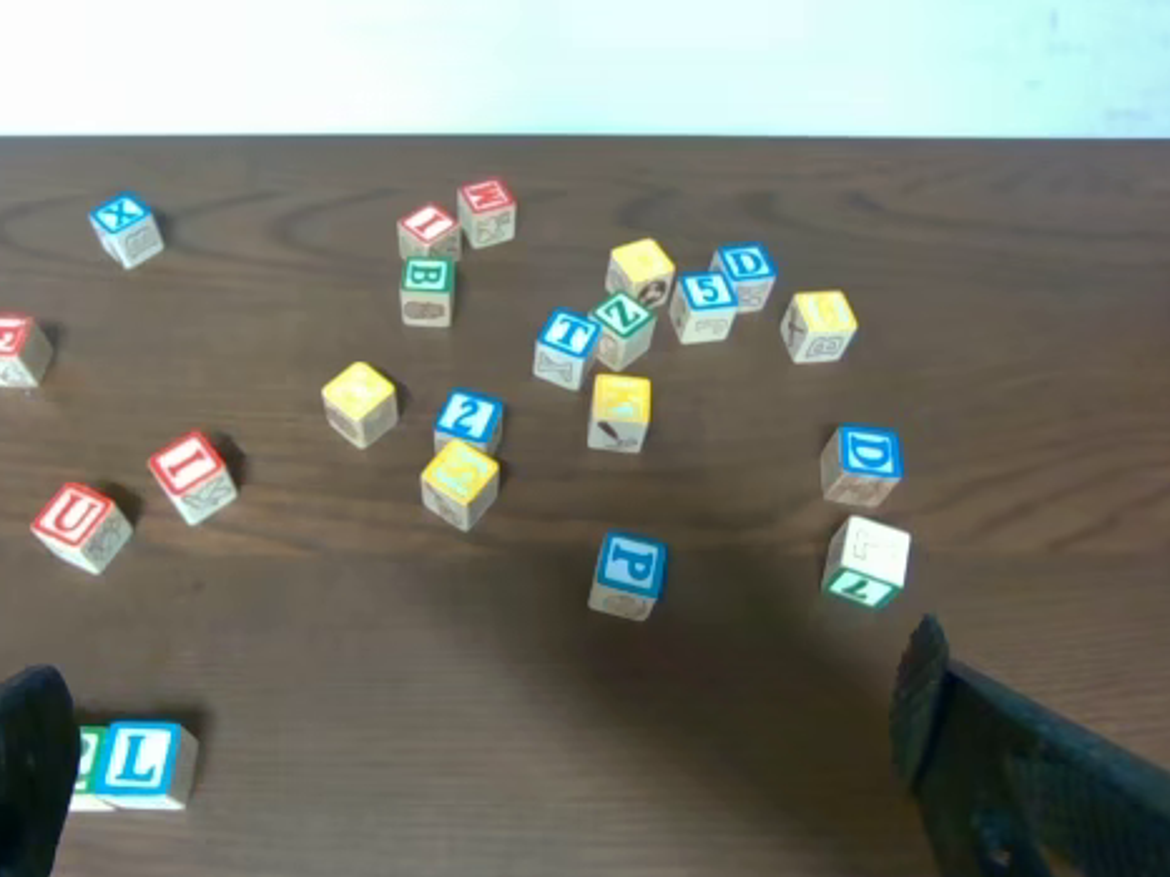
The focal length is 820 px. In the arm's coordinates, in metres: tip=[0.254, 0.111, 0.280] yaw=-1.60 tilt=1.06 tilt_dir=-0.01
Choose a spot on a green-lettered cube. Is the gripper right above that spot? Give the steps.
Green-lettered cube: pixel (869, 551)
Where the gripper would land: below the image
Offset right in the image ≈ 0.181 m
Offset up in the image ≈ 0.166 m
Image right, in the arm's axes = (cos(yaw), sin(yaw)) = (cos(-1.60), sin(-1.60)) = (-0.029, -1.000)
Image up, in the arm's axes = (-sin(yaw), cos(yaw)) = (1.000, -0.029)
Move = offset right * image right + offset up * image up = 0.181 * (-0.029, -1.000) + 0.166 * (1.000, -0.029) = (0.161, -0.186) m
Target = tip + move = (0.254, 0.111) + (0.161, -0.186) = (0.415, -0.075) m
Length of the move = sqrt(0.161^2 + (-0.186)^2) = 0.246 m
Lined up (within 0.02 m)? 0.246 >= 0.02, so no
